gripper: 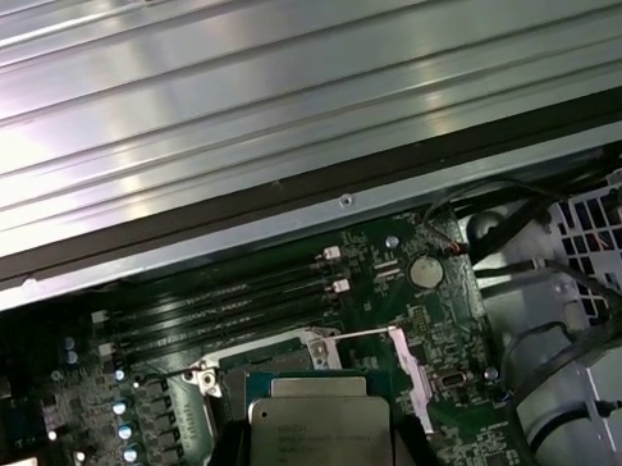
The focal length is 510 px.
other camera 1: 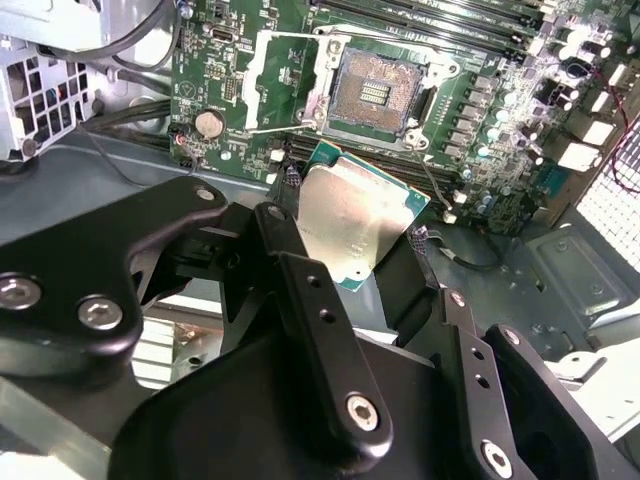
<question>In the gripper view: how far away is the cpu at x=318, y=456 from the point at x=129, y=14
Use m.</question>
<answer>~0.346 m</answer>
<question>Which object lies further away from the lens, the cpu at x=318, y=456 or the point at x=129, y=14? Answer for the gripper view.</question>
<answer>The point at x=129, y=14</answer>
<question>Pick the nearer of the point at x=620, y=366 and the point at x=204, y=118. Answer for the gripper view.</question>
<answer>The point at x=620, y=366</answer>
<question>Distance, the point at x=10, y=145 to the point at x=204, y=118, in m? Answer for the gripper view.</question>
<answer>~0.145 m</answer>
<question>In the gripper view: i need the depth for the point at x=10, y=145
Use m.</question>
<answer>~0.359 m</answer>
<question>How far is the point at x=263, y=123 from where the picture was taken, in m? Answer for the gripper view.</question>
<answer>~0.365 m</answer>
